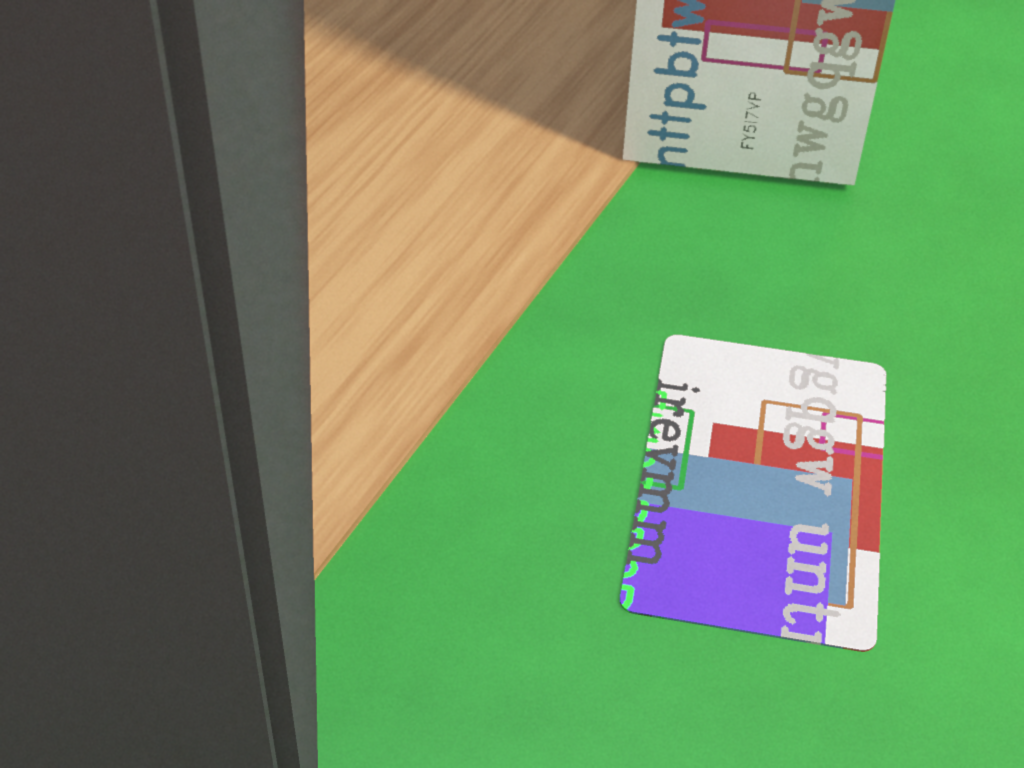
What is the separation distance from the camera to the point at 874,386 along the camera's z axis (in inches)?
15.12

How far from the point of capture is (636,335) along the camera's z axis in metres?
0.396

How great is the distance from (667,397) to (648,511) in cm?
3.6

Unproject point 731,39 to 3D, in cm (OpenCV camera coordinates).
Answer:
(5.6, -8.8, 40.8)

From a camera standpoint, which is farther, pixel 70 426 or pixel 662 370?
pixel 662 370

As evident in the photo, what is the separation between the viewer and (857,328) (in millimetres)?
399

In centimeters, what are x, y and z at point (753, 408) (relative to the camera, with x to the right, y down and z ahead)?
(5.7, 0.6, 37.8)

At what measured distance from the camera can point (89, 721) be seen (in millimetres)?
229

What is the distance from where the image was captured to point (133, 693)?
0.740 ft

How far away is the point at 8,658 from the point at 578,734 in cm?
13.2

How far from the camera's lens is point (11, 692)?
22.2 centimetres

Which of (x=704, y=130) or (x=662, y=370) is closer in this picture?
(x=662, y=370)

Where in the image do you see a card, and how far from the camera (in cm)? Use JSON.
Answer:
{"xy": [761, 495], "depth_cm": 35.9}

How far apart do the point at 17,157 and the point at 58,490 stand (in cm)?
5.1

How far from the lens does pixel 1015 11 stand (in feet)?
1.652

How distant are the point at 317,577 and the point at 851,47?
0.628 feet

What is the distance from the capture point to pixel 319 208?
42.4cm

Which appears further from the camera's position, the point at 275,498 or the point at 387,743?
the point at 387,743
